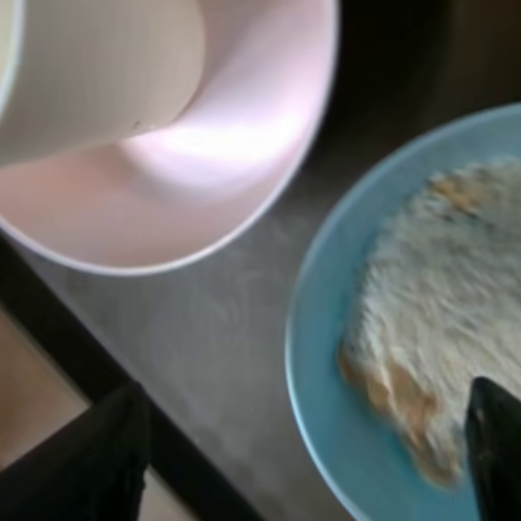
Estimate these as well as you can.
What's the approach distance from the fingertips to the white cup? 2.7 cm.
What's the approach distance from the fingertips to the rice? 6.3 cm.
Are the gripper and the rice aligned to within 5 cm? No.
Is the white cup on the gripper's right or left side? Left.
